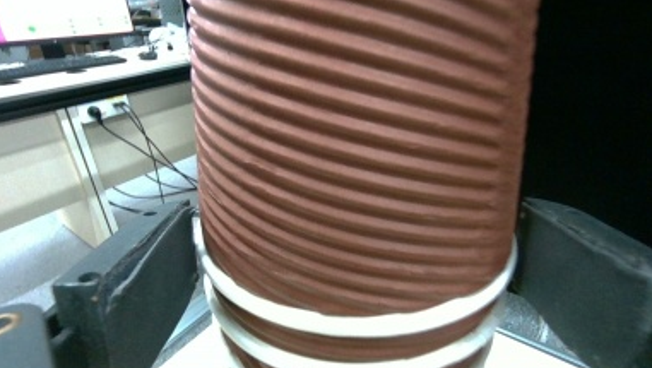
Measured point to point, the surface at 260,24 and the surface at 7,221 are 150 centimetres apart.
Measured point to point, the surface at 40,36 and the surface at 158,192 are 83 centimetres apart.
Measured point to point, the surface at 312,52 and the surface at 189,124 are 162 centimetres apart.
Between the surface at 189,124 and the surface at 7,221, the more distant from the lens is the surface at 189,124.
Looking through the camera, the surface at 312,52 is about 5 centimetres away.
